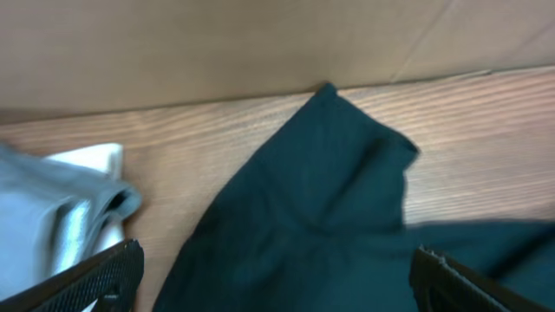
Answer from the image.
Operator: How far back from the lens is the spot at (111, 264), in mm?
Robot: 78 millimetres
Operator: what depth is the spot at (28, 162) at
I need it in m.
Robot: 0.222 metres
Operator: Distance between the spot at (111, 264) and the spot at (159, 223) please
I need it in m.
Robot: 0.230 metres
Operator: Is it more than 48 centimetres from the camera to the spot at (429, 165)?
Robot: No
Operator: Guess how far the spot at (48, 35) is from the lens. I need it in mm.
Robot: 201 millimetres
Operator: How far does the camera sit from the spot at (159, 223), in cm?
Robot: 29.1 centimetres
